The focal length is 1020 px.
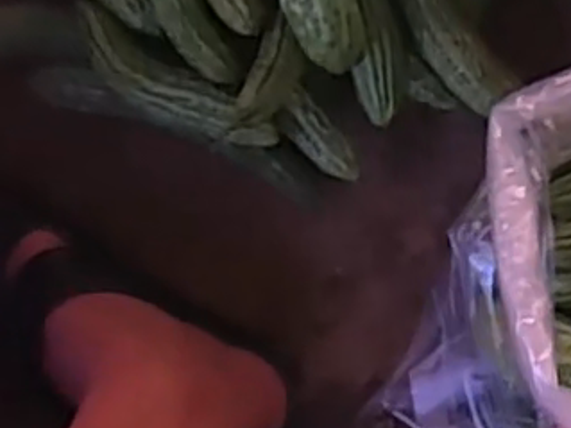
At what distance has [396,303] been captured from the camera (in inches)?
26.55

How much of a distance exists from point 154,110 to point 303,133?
90 mm

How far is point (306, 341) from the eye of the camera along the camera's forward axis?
2.216ft

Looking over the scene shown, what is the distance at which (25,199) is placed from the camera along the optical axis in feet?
2.512

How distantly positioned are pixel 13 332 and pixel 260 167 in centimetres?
17.8

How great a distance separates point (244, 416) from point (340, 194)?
6.37 inches

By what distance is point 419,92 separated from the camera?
2.130 feet

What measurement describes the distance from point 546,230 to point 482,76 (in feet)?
0.451

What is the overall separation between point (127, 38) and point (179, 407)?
230 millimetres

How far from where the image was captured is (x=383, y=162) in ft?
2.173

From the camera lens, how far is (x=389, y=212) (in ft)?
2.194

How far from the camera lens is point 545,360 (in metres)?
0.462

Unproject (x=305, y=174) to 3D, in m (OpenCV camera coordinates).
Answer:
(0.014, -0.026, 0.659)

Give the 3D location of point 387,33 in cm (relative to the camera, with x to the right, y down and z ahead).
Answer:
(6.1, -10.9, 60.6)

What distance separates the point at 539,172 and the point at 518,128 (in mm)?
27

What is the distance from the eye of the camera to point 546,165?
53.3 centimetres

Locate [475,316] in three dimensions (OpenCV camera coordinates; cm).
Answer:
(10.9, 5.9, 58.0)

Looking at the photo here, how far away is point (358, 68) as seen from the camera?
24.14 inches
